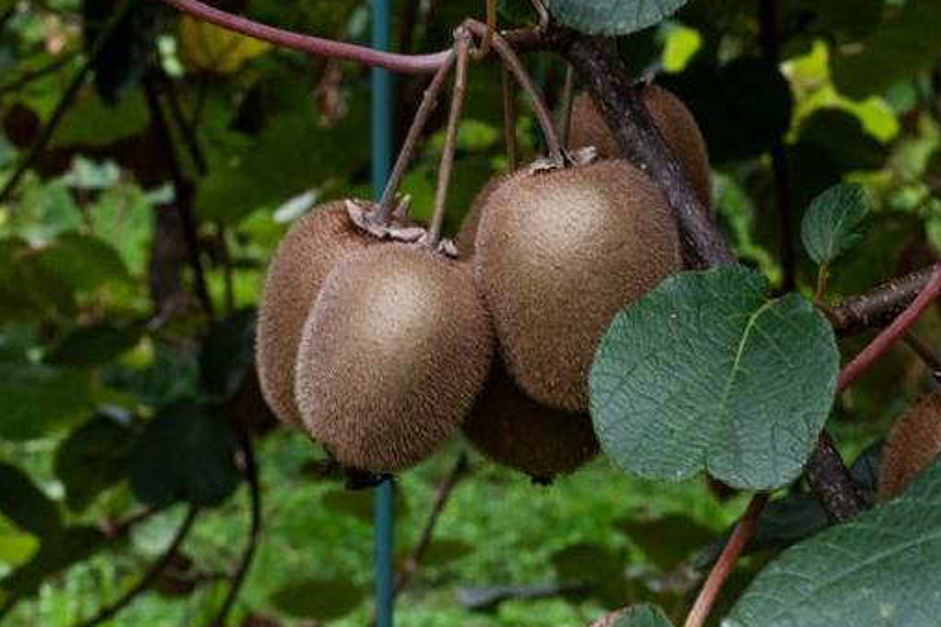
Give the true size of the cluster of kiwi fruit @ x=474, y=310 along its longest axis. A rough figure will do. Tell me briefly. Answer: It's about 116 millimeters long.
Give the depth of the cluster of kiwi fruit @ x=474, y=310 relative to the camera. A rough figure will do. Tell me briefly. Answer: I'd estimate 799 millimeters.
